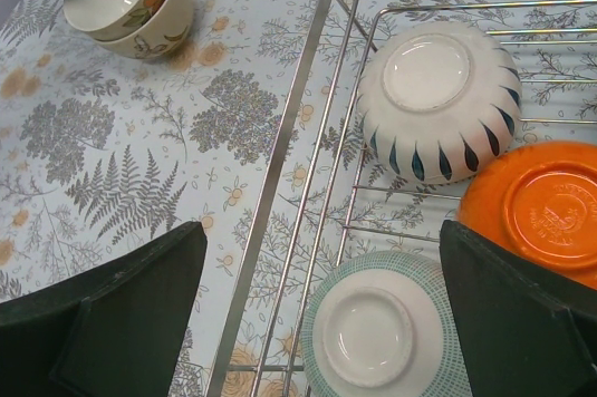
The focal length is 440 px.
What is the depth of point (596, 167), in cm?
21.2
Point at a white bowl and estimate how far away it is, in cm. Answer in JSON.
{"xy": [440, 92], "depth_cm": 25.8}
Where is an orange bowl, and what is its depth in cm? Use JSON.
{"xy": [566, 204], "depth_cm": 21.0}
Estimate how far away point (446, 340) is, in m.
0.220
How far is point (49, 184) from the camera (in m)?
0.476
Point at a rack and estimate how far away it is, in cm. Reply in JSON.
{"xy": [519, 39], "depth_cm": 33.9}
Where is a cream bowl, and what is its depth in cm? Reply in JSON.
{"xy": [164, 31], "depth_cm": 42.7}
